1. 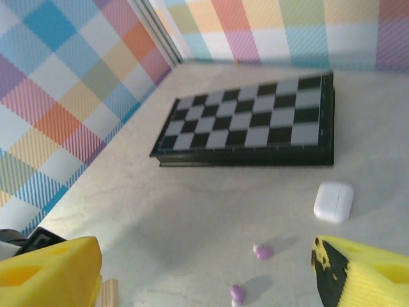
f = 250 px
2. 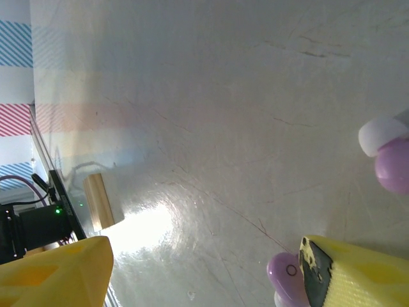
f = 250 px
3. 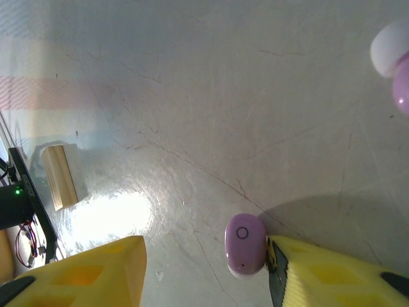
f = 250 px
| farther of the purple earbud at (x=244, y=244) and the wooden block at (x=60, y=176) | wooden block |
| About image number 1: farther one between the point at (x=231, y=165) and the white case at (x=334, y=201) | point at (x=231, y=165) |
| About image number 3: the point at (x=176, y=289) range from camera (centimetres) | 14.6 |
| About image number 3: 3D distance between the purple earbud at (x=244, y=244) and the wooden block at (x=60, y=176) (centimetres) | 21.1 |
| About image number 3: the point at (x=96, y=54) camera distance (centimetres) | 16.9 |
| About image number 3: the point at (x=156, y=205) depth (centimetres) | 14.7 |
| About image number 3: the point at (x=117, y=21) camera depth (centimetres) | 14.5 |
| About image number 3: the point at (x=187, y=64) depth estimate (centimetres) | 11.2 |
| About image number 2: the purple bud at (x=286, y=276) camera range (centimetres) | 9.9 |
